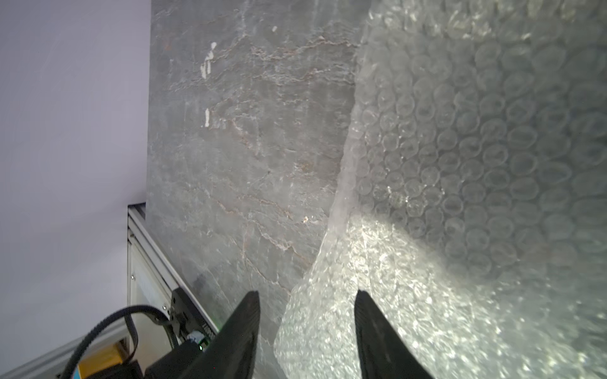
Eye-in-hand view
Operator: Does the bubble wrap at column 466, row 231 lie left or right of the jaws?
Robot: For the bubble wrap at column 466, row 231, it's right.
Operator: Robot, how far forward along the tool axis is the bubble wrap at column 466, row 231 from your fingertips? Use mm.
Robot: About 25 mm.
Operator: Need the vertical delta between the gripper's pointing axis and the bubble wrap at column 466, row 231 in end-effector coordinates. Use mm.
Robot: Approximately 20 mm up.
